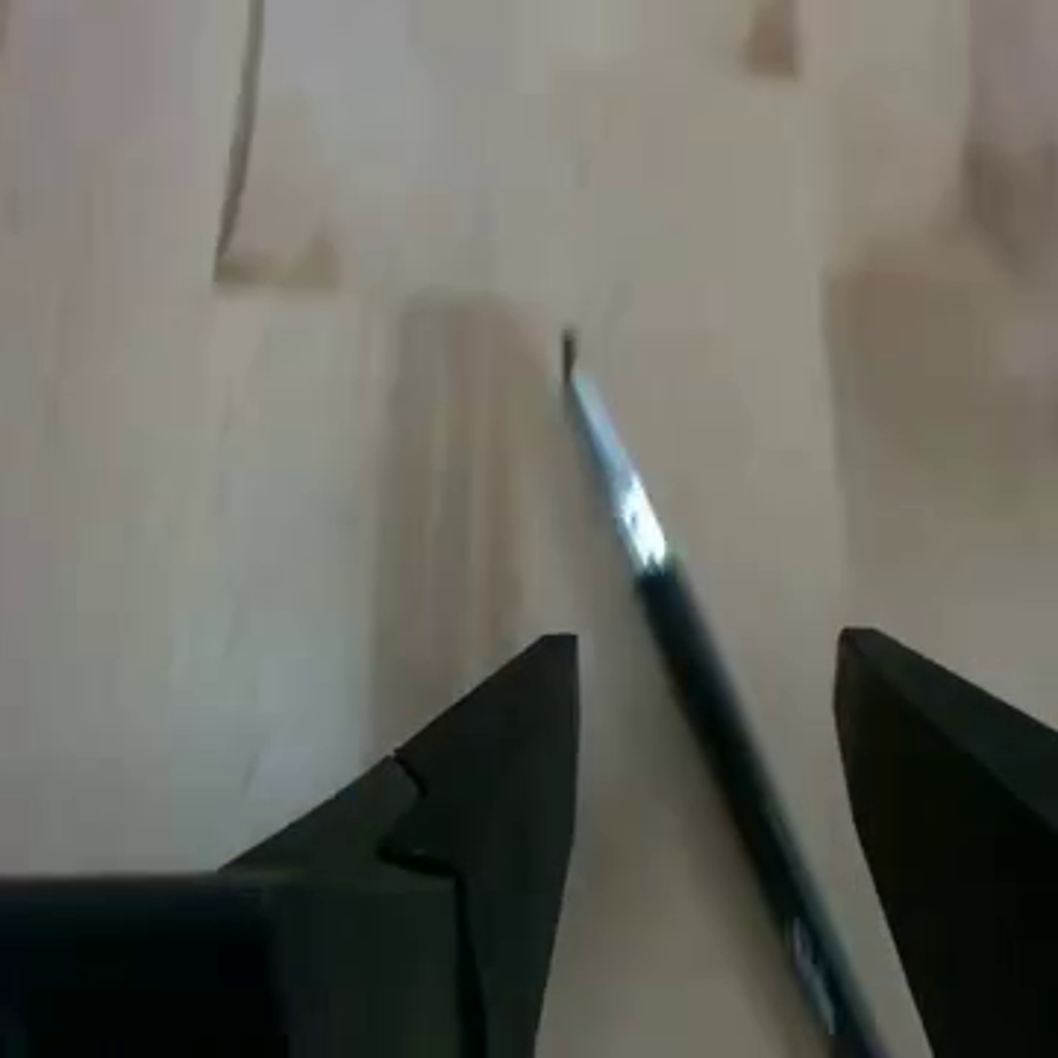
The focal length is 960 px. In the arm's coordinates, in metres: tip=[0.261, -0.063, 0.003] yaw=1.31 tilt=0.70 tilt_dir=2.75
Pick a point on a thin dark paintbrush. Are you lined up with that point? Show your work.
Thin dark paintbrush: pixel (686, 662)
Going straight down, the gripper lands at: (702, 712)
Gap right in the picture ≈ -0.002 m
Gap up in the picture ≈ 0.006 m
Picture right, in the arm's axes = (cos(yaw), sin(yaw)) = (cos(1.31), sin(1.31)) = (0.258, 0.966)
Picture up, in the arm's axes = (-sin(yaw), cos(yaw)) = (-0.966, 0.258)
Move = gap right * picture right + gap up * picture up = -0.002 * (0.258, 0.966) + 0.006 * (-0.966, 0.258) = (-0.006, 0.000) m
Goal = tip + move = (0.261, -0.063) + (-0.006, 0.000) = (0.255, -0.063) m
Length of the move = sqrt((-0.006)^2 + 0.000^2) = 0.006 m
Lined up (within 0.02 m)? 0.006 < 0.02, so yes
